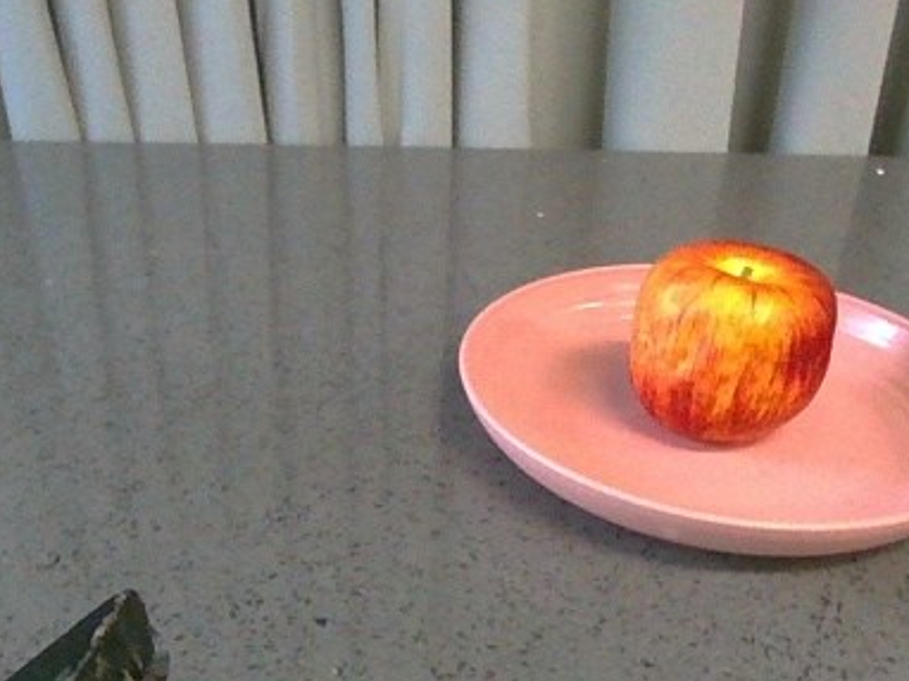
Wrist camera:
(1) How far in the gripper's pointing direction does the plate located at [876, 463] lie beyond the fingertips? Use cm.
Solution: About 20.4 centimetres
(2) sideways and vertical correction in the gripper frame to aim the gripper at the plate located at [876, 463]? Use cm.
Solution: Right by 14.4 centimetres, down by 11.7 centimetres
